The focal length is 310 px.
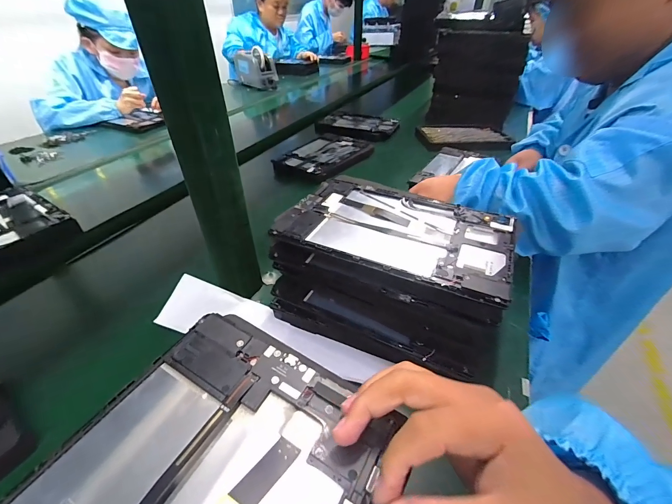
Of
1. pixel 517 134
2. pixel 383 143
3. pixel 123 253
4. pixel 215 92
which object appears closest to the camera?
pixel 215 92

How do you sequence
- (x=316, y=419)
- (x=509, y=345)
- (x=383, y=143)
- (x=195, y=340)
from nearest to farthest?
(x=316, y=419) → (x=195, y=340) → (x=509, y=345) → (x=383, y=143)

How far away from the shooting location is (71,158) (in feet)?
2.876

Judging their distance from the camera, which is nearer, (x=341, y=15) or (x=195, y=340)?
(x=195, y=340)

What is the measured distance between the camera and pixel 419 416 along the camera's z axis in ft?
0.470

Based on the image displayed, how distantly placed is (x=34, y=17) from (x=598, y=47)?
1765 millimetres

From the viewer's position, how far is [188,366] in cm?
19.6

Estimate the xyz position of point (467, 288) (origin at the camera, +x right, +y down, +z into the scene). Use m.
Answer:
(0.113, 0.031, 0.267)

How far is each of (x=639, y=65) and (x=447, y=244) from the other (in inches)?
16.63

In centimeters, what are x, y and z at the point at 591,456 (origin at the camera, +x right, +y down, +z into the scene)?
(13.8, 11.1, 16.8)

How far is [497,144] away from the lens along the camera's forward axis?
2.830 ft

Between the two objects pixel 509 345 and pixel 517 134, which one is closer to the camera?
pixel 509 345

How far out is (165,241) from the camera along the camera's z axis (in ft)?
1.863

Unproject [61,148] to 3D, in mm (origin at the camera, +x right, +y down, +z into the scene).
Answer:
(-796, -300, 902)

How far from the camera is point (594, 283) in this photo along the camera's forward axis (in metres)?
0.541

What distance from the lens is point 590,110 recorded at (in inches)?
20.74

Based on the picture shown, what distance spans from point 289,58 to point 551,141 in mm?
1657

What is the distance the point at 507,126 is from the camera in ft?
3.638

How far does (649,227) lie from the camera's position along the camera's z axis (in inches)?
15.70

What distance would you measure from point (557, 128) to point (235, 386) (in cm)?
78.8

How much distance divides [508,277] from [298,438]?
0.726 feet

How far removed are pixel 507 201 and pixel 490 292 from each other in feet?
0.752
